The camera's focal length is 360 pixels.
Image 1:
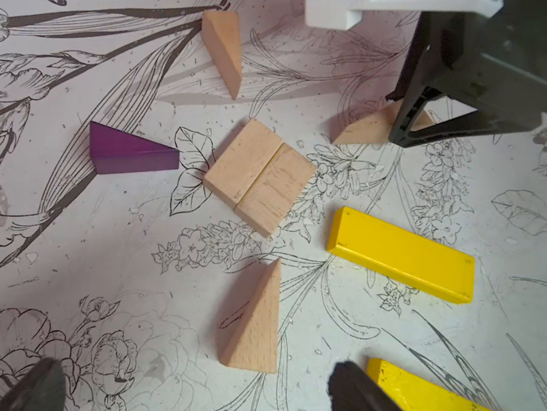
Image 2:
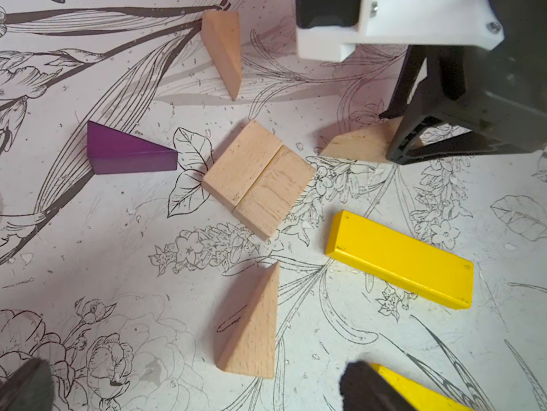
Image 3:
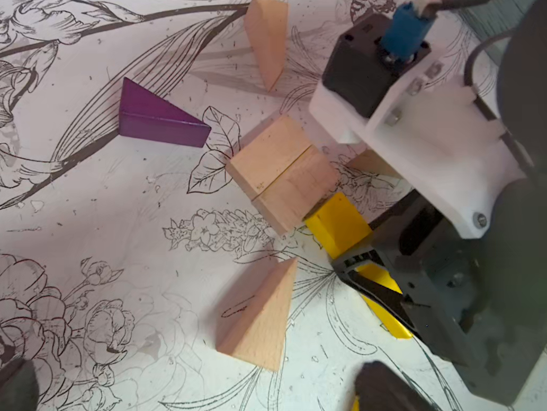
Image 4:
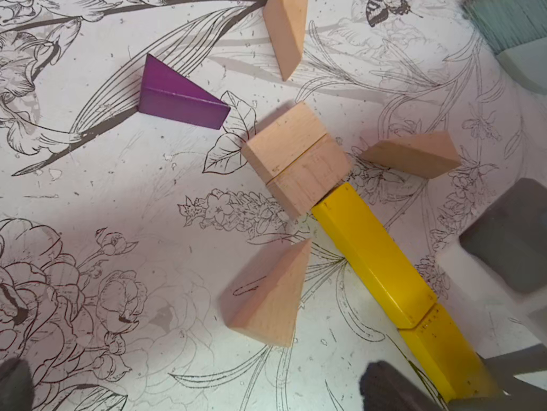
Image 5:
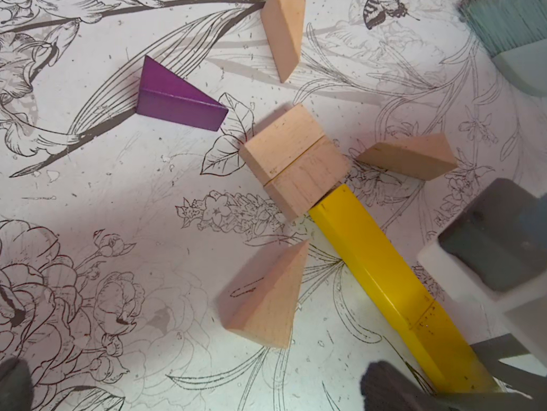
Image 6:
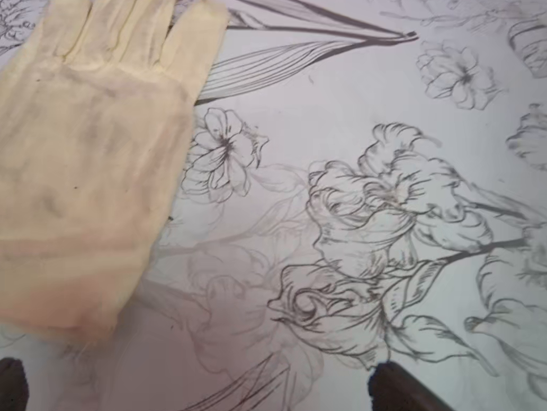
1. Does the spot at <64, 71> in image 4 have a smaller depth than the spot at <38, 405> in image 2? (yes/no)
no
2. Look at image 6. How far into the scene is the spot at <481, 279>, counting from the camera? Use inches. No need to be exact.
8
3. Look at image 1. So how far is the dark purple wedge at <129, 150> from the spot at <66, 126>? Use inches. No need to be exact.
3
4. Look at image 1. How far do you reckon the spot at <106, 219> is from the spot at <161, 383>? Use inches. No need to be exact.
4
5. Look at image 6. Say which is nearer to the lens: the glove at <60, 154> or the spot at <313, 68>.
glove at <60, 154>
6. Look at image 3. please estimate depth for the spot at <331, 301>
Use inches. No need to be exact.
10
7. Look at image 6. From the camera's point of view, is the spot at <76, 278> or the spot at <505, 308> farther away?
spot at <505, 308>
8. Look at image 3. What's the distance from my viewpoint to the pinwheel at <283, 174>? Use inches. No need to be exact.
10
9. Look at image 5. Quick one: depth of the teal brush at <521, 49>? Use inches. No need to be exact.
16
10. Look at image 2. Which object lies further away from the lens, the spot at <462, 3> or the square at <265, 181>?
square at <265, 181>
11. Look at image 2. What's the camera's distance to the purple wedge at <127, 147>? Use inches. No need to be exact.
8
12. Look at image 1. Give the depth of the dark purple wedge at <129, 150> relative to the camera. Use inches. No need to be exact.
9
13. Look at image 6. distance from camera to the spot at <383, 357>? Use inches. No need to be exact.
7
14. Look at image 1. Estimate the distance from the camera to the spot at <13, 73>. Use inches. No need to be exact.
9
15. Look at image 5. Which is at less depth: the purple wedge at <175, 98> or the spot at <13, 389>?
spot at <13, 389>
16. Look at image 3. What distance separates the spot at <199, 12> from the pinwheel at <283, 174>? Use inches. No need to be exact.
6
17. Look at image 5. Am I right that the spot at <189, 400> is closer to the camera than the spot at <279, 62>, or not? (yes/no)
yes
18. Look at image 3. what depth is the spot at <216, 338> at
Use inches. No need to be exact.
9
